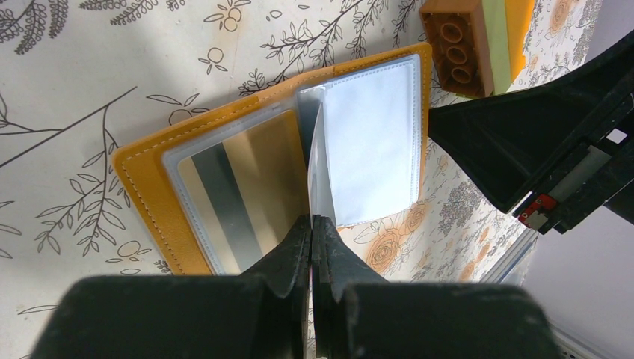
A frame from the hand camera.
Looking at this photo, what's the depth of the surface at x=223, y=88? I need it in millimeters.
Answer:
128
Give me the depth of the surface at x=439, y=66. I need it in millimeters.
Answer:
206
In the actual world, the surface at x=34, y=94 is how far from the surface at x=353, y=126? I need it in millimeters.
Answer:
121
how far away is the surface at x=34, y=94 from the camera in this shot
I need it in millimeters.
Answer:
93
